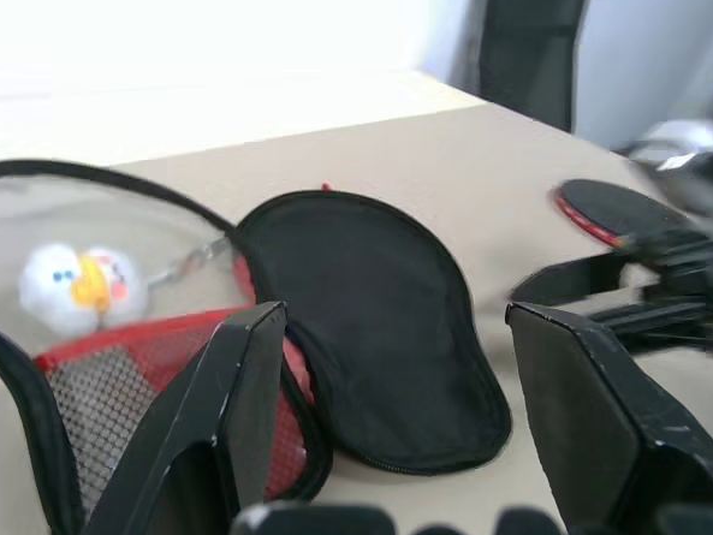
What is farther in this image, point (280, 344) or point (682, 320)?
point (682, 320)

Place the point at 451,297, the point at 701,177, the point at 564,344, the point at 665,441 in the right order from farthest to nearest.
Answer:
the point at 451,297 → the point at 701,177 → the point at 564,344 → the point at 665,441

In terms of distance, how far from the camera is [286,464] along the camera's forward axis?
0.727 feet

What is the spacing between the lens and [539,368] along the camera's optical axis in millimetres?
90

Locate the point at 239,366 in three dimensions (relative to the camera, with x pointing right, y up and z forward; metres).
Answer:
(-0.017, -0.015, 0.070)

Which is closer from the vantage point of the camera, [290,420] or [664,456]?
[664,456]

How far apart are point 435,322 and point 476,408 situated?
7.4cm

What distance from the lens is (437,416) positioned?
273 millimetres

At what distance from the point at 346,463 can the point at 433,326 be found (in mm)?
125

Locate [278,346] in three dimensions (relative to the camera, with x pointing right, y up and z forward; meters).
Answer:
(-0.016, -0.016, 0.096)

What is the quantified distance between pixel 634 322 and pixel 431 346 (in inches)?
4.98

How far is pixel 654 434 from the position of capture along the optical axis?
0.196 feet

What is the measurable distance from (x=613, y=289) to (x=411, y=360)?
0.422 ft

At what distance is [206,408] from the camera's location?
6.3 centimetres

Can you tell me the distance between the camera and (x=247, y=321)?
3.18 inches

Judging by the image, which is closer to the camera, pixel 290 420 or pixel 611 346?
pixel 611 346

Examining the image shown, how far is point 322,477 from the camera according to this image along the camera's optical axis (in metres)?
0.225

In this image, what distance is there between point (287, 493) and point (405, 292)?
7.19 inches

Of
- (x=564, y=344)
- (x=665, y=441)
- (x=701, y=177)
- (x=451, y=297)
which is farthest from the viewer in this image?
(x=451, y=297)

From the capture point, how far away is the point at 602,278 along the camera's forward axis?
10.85 inches

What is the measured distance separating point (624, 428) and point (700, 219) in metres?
0.217

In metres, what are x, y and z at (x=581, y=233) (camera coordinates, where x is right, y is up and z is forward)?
(0.248, 0.037, 0.519)

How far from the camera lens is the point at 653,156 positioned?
0.725 ft
